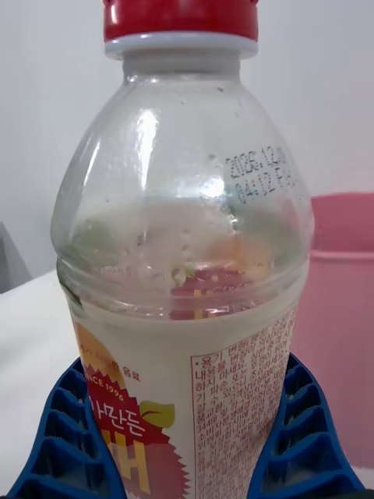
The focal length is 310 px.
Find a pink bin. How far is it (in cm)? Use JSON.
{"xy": [334, 328], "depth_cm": 23.1}
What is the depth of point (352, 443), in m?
0.270
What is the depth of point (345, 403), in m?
0.256
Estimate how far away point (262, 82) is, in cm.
35.6
